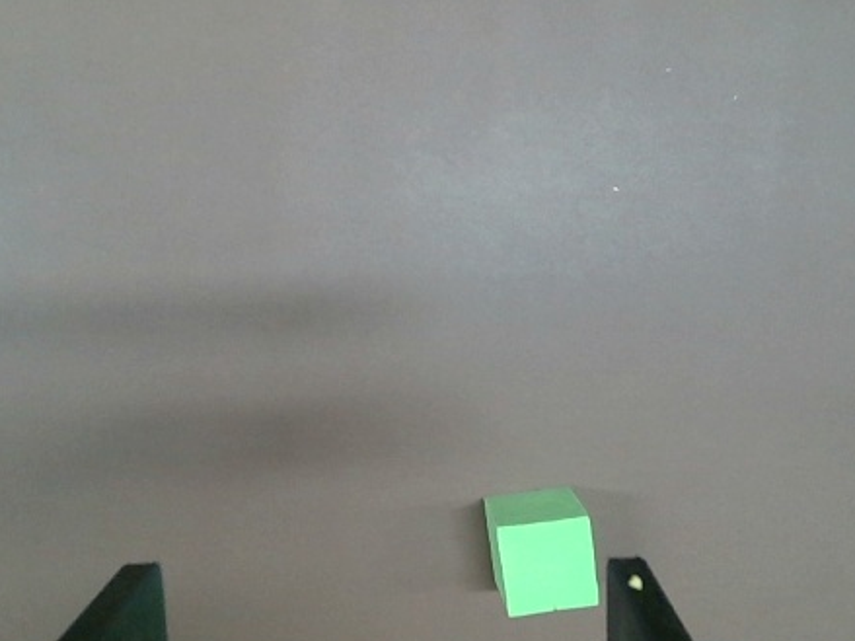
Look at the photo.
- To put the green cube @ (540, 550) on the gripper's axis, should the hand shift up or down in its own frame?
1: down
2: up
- 1
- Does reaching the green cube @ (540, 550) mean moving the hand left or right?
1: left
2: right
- 2
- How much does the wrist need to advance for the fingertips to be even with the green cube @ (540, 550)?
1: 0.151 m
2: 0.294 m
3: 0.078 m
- 2
